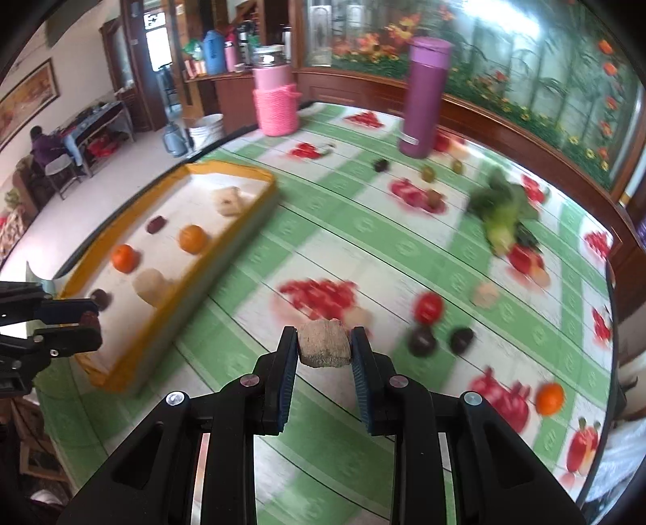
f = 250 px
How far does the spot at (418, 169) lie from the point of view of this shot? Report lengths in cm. 36.1
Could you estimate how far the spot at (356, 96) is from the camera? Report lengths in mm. 1030
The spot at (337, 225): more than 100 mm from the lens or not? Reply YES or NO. YES
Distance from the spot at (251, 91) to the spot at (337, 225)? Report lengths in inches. 54.4
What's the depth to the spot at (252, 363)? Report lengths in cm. 19.3
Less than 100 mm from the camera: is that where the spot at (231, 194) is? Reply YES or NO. NO
